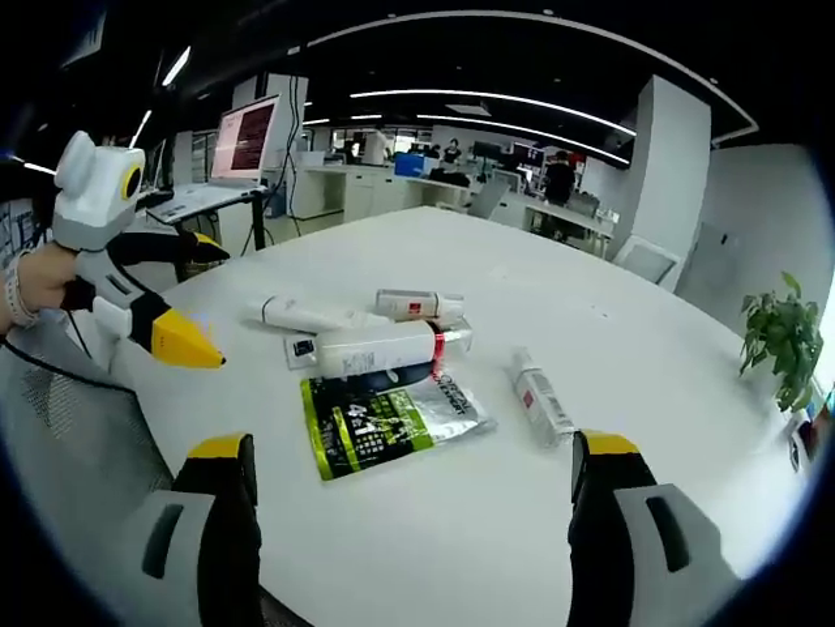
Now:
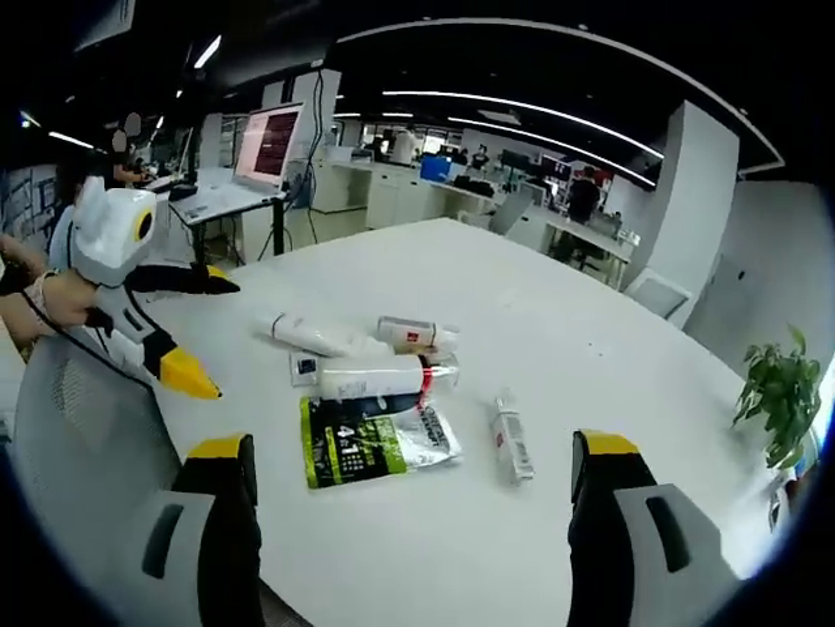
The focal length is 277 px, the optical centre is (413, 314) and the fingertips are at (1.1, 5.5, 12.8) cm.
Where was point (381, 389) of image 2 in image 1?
[391, 360]
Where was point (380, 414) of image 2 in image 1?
[393, 388]
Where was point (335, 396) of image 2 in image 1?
[340, 373]
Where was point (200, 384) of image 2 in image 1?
[200, 349]
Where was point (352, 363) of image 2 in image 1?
[356, 336]
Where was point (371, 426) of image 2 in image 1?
[384, 401]
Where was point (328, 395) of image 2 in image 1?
[331, 372]
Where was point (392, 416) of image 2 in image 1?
[406, 387]
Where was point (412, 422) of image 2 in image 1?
[431, 392]
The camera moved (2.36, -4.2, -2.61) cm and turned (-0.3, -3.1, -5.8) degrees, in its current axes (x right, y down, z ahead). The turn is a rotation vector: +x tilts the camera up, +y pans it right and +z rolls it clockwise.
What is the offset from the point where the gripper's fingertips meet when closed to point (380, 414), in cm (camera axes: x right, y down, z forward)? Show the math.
Same point in image 1: (393, 388)
Lens distortion: too large to triangulate
Depth ≈ 28.9 cm
Right of the camera ≈ -3.6 cm
Down from the camera ≈ 11.1 cm
From the fingertips = (right, down, depth) - fingertips = (-3.6, 11.1, 28.9) - (1.1, 5.5, 12.8) = (-4.7, 5.6, 16.1) cm
Between the fingers? no
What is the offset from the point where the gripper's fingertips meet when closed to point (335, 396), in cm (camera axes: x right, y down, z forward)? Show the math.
Same point in image 1: (340, 373)
Lens distortion: too large to triangulate
Depth ≈ 29.1 cm
Right of the camera ≈ -8.6 cm
Down from the camera ≈ 9.2 cm
From the fingertips = (right, down, depth) - fingertips = (-8.6, 9.2, 29.1) - (1.1, 5.5, 12.8) = (-9.7, 3.7, 16.3) cm
Between the fingers? no
